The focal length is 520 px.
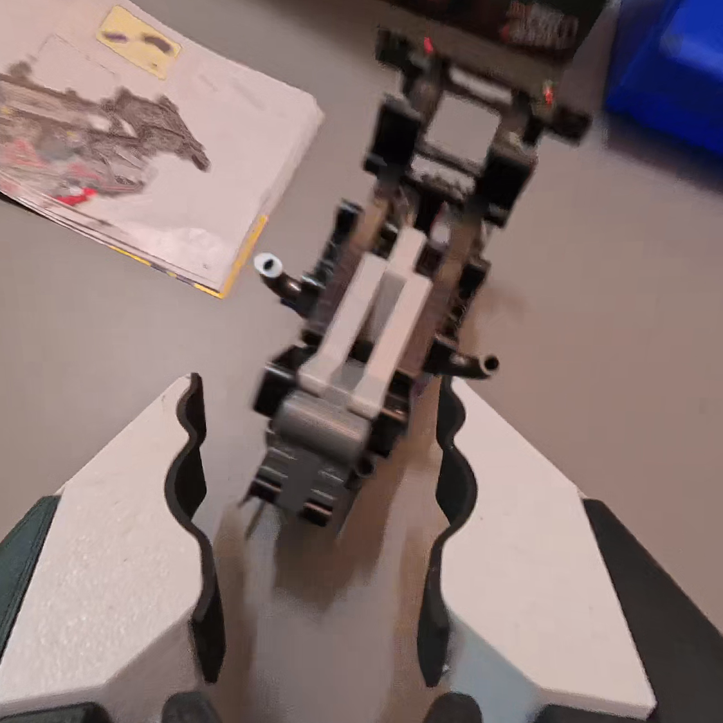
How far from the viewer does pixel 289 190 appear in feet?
0.899

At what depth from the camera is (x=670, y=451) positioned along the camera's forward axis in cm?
27.1

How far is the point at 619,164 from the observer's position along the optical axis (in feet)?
1.109

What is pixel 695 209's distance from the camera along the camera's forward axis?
0.339 metres

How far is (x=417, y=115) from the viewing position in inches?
7.24

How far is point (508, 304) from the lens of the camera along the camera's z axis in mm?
281

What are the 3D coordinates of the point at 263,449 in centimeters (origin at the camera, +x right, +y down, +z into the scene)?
(-4.4, 4.0, 22.0)

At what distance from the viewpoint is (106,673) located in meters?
0.056

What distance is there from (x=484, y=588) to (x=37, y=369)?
0.208 meters

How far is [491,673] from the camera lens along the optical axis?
0.207 ft

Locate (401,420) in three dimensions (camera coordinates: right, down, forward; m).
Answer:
(0.012, 0.020, 0.161)

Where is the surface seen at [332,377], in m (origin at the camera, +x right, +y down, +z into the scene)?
(-0.009, 0.006, 0.153)

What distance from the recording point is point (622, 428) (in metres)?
0.269
